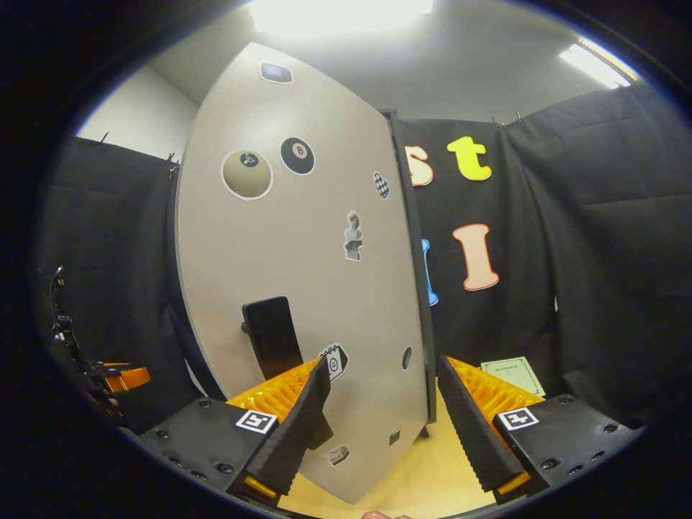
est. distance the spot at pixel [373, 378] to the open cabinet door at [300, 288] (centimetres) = 17.2
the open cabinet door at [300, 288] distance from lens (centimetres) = 19.8
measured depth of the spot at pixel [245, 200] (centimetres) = 16.3
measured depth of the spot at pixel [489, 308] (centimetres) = 83.6
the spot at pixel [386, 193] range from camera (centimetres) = 35.3
